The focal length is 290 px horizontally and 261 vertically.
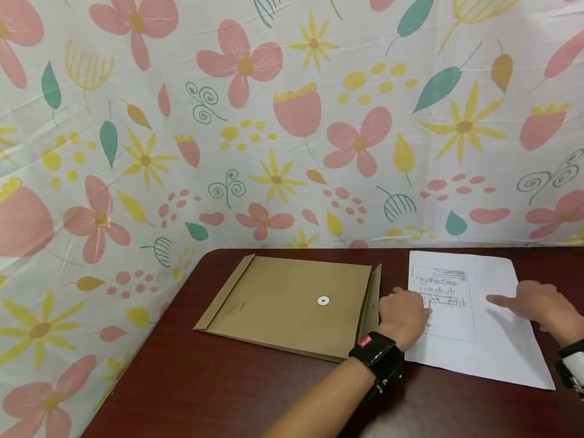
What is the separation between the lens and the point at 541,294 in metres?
0.391

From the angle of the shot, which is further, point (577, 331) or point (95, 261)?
point (95, 261)

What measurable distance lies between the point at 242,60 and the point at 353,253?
21.33 inches

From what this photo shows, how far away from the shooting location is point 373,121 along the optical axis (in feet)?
1.638

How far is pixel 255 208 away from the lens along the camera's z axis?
27.72 inches

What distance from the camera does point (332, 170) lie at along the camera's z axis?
586 mm

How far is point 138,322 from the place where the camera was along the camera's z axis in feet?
1.956

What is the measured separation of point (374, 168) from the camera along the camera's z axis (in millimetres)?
566

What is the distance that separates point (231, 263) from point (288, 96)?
0.522 metres

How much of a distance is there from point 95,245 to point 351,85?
504 millimetres

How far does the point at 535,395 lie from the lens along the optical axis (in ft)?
1.325

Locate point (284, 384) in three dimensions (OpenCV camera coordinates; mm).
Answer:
(-12, 312, 492)

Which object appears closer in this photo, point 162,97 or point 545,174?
point 545,174

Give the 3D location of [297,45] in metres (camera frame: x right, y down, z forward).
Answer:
(0.009, -0.288, 0.432)

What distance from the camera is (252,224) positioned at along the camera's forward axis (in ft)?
2.451

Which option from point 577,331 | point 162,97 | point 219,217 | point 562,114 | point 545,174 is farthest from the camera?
point 219,217

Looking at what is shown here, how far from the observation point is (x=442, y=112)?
0.451 metres

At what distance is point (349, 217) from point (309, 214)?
9.4cm

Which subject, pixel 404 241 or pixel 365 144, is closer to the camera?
pixel 365 144

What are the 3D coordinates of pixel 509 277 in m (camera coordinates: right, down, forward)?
(0.456, 0.137, 0.575)

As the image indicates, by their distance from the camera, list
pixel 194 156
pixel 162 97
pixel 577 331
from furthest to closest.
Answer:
pixel 194 156 > pixel 162 97 > pixel 577 331

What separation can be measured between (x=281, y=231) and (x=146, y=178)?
0.330 meters

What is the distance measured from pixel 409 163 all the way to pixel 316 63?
25.7 centimetres
